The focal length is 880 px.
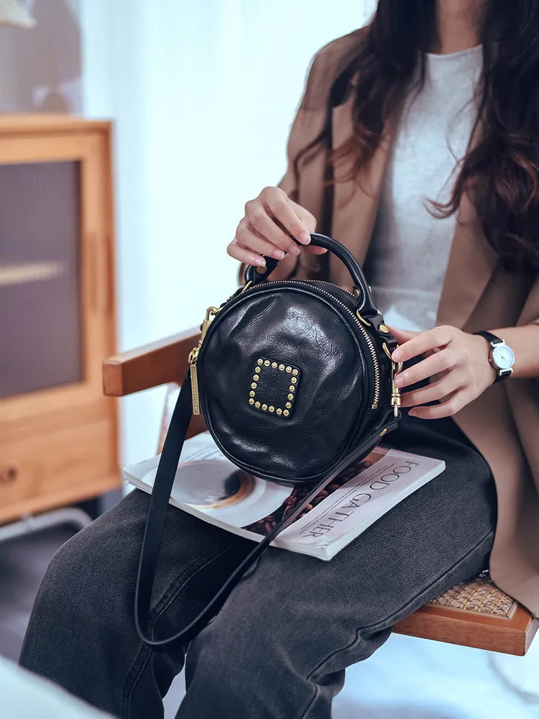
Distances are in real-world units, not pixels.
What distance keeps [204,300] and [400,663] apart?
2.46 feet

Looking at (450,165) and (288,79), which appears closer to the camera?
(450,165)

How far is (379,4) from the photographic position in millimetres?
1053

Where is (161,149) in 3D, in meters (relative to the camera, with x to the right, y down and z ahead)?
(-0.21, -0.41, 1.71)

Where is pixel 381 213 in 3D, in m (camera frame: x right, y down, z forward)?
(0.13, -0.17, 1.05)

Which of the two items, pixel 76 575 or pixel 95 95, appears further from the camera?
pixel 95 95

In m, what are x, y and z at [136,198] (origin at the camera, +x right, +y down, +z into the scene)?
(-0.27, -0.32, 1.76)

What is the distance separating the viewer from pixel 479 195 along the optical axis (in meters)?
0.94

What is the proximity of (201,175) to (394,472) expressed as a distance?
0.96 m

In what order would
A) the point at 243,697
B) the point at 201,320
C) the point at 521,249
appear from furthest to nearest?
the point at 201,320
the point at 521,249
the point at 243,697

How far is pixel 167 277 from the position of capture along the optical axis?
68.9 inches

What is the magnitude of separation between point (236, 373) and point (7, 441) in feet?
3.10

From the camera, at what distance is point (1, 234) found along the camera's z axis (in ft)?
5.29

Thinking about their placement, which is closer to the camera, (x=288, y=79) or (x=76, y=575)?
(x=76, y=575)

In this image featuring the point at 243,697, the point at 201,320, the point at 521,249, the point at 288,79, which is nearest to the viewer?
the point at 243,697

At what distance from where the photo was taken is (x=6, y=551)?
1.70 meters

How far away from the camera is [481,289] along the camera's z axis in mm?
936

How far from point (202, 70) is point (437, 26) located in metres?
0.67

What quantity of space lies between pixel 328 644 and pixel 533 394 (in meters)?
0.37

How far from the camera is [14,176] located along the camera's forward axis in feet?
5.26

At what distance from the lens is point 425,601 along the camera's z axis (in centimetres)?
78

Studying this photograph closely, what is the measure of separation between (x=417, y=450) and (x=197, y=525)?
25 centimetres

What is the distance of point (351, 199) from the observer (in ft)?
3.42
